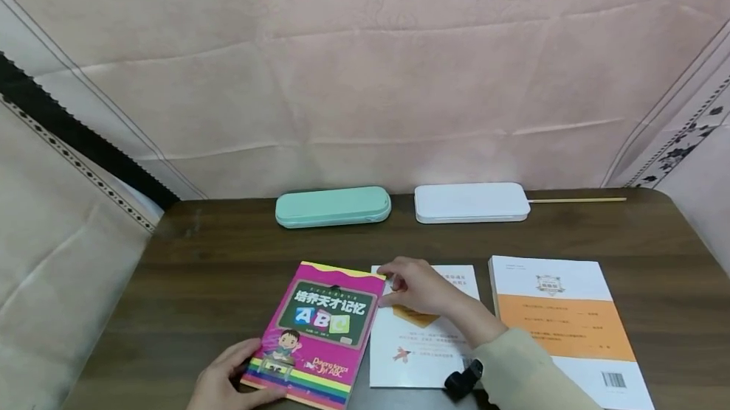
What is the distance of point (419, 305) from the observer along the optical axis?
1.562 feet

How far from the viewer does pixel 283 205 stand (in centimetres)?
66.8

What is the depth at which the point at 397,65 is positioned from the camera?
0.476m

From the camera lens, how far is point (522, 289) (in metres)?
0.540

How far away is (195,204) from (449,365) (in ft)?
2.013

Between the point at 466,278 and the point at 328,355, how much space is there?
256 mm

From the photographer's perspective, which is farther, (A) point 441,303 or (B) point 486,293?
(B) point 486,293

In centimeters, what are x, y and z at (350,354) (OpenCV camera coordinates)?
(-2.1, 23.6, 48.7)

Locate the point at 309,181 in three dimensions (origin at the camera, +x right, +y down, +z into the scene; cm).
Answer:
(-11.0, -5.0, 69.2)

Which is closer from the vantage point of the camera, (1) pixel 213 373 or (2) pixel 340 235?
(1) pixel 213 373

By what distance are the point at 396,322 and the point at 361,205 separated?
0.237m

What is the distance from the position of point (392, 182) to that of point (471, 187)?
154mm

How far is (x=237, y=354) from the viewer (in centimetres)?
46.1

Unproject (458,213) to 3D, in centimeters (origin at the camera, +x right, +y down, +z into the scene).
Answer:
(17.3, 1.9, 65.0)

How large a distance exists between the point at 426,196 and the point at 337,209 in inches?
6.95

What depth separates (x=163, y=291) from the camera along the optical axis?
1.941 ft

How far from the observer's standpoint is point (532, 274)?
55.8cm

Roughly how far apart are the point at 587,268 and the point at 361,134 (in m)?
0.438

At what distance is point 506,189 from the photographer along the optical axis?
0.671 metres

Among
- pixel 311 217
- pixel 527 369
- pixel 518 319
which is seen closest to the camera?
pixel 527 369

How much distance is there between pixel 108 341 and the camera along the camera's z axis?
1.769 ft

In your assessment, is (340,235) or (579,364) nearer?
(579,364)

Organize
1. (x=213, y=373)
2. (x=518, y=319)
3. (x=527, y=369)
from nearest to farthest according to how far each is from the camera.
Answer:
(x=527, y=369), (x=213, y=373), (x=518, y=319)
